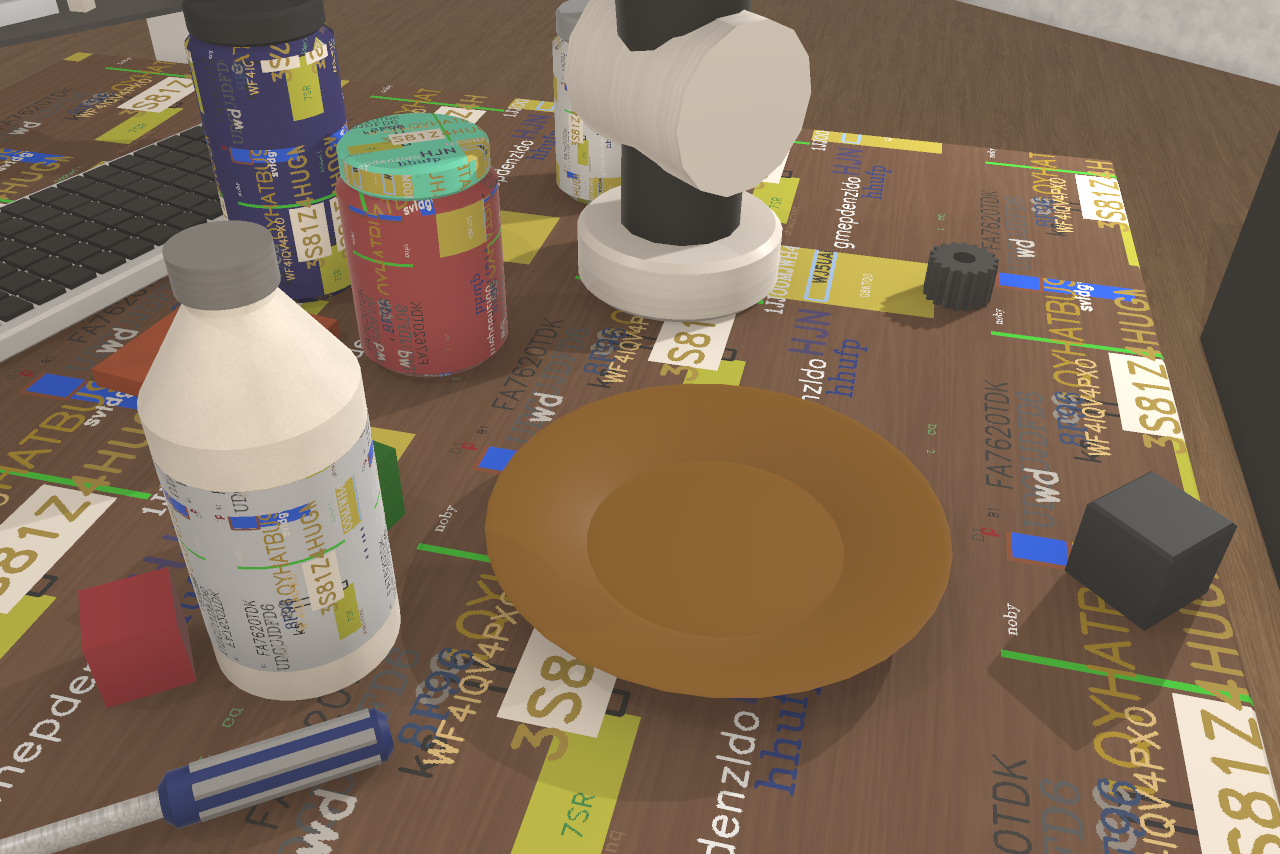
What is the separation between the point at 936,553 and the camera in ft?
1.387

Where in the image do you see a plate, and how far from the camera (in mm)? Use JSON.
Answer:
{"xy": [718, 540], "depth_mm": 446}

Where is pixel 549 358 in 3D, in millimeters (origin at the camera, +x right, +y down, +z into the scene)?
(-46, -35, 557)

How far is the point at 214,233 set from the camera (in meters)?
0.319

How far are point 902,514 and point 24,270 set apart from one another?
0.476 meters

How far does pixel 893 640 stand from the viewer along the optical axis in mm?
386

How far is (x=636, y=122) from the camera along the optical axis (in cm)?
53.8

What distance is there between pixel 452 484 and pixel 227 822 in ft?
0.565

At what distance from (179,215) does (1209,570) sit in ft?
1.843

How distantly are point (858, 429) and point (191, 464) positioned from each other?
28.0cm

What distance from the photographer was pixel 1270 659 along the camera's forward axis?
1385 millimetres

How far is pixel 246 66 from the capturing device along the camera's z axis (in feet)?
1.683

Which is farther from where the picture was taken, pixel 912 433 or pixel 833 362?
pixel 833 362

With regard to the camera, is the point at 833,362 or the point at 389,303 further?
the point at 833,362

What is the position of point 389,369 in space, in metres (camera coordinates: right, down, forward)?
(-0.125, -0.029, 0.547)

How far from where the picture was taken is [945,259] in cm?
60.0

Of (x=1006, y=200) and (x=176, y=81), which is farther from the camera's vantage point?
(x=176, y=81)

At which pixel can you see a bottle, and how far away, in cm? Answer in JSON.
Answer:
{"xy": [268, 472], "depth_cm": 32.4}

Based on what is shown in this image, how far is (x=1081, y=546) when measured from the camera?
0.427 m
